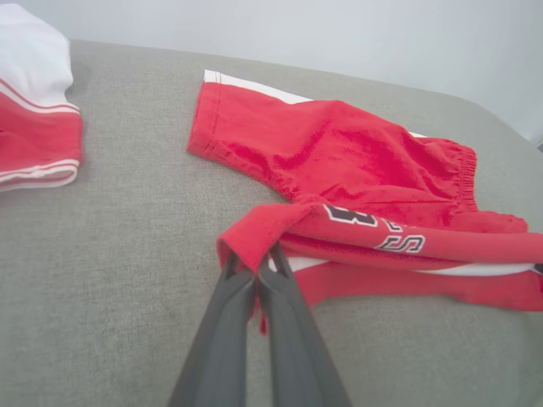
Along the camera's viewing axis, the surface at [342, 142] is 286 mm out.
Along the camera's viewing axis, the surface at [383, 86] is 493 mm out.
Along the camera's viewing axis, the surface at [417, 17] is 619 mm out.
Along the camera's viewing axis, the surface at [189, 177] is 217 mm out.
Along the camera's viewing axis, the surface at [527, 335] is 241 mm out.
Along the camera's viewing axis, the surface at [287, 27] is 571 mm out.
The distance from the camera to the surface at [368, 354] is 182 mm.
